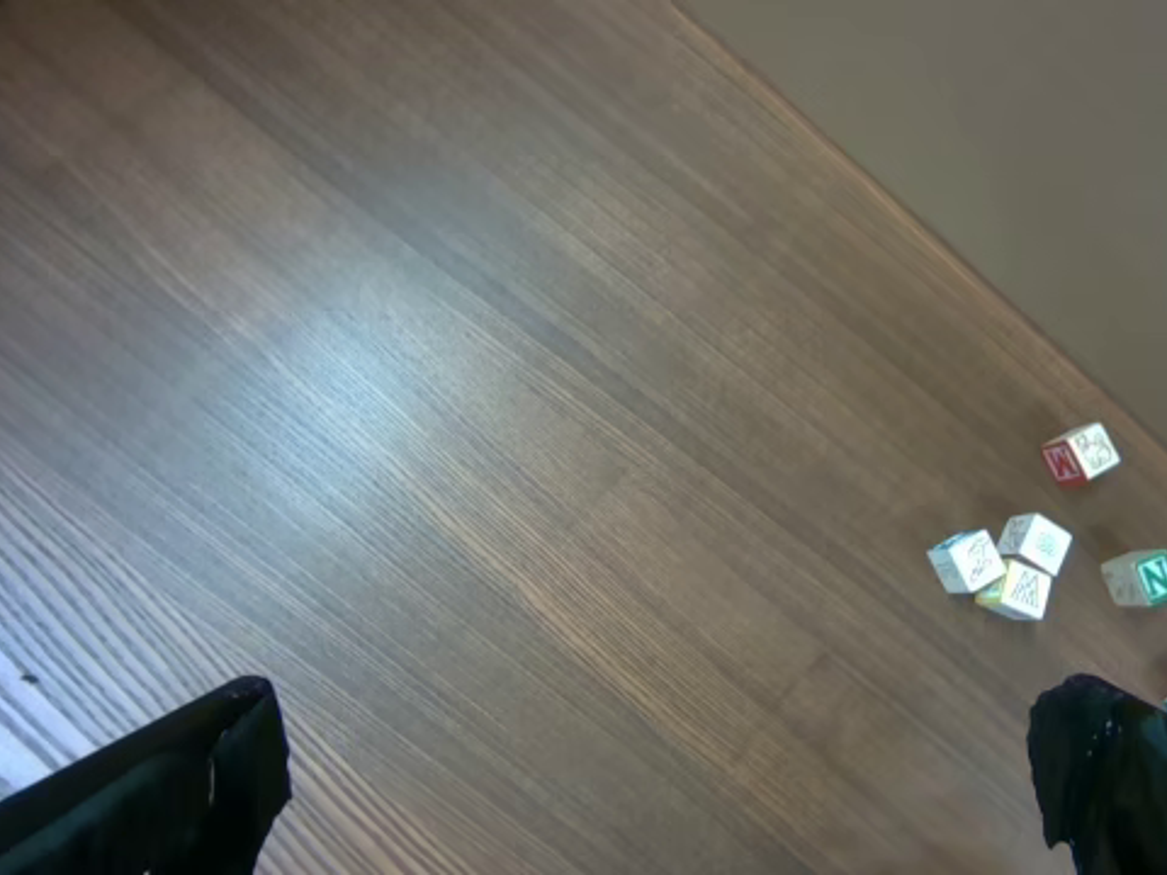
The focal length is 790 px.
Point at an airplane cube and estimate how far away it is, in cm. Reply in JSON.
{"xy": [1036, 538], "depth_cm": 50.2}
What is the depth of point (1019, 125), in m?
0.483
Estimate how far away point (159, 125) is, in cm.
47.6
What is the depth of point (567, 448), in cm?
48.3
